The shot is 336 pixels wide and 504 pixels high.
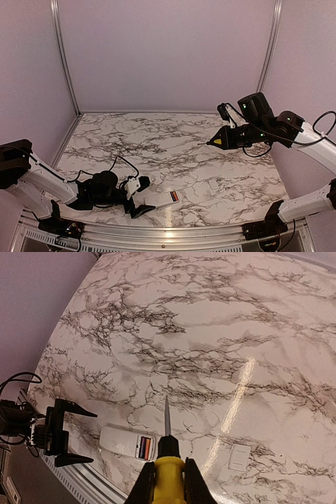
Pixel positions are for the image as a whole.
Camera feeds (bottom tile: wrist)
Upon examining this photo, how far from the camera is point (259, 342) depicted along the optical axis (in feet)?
1.05

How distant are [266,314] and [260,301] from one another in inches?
1.55

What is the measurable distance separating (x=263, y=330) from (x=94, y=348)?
17.17 inches

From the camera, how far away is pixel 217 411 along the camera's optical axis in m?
0.32

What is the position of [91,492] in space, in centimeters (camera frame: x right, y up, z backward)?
(-18.4, -29.3, -36.9)

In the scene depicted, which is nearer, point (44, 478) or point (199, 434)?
point (199, 434)

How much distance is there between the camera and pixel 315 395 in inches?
9.95

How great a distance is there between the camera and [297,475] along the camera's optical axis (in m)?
0.23

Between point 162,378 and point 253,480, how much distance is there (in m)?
0.27

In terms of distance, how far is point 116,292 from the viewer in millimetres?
528

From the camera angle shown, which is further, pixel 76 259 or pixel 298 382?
pixel 76 259

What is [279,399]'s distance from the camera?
281 mm

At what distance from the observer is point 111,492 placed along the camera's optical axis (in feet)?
1.15

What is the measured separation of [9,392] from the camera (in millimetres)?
587

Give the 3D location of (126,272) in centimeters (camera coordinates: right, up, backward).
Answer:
(-12.9, 35.7, -54.4)

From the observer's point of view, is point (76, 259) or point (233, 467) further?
point (76, 259)

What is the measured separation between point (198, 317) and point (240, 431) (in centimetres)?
25.5
